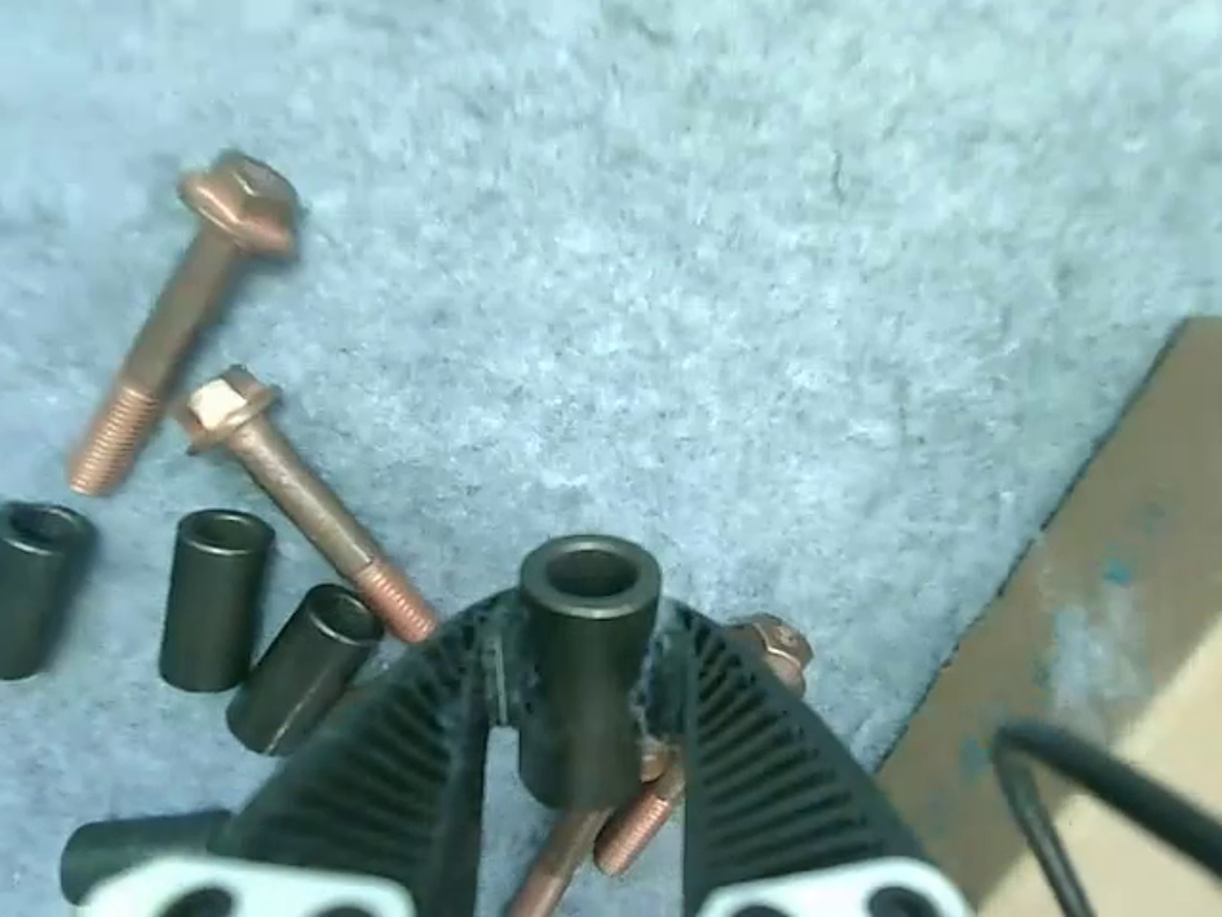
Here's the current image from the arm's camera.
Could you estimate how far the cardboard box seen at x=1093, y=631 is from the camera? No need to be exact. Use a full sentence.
Along the camera's viewing axis, the cardboard box seen at x=1093, y=631 is 15 centimetres out.
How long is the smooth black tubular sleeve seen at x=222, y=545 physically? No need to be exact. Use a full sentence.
The estimate for the length of the smooth black tubular sleeve seen at x=222, y=545 is 4 centimetres.
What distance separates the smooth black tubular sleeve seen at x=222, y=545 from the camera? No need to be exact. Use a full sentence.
The estimated depth of the smooth black tubular sleeve seen at x=222, y=545 from the camera is 17 centimetres.
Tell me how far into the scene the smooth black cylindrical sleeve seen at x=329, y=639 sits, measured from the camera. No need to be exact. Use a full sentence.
The range from the camera to the smooth black cylindrical sleeve seen at x=329, y=639 is 17 centimetres.
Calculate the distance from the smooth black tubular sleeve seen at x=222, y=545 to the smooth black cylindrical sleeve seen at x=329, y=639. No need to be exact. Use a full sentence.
The segment joining the smooth black tubular sleeve seen at x=222, y=545 and the smooth black cylindrical sleeve seen at x=329, y=639 has a length of 3 centimetres.
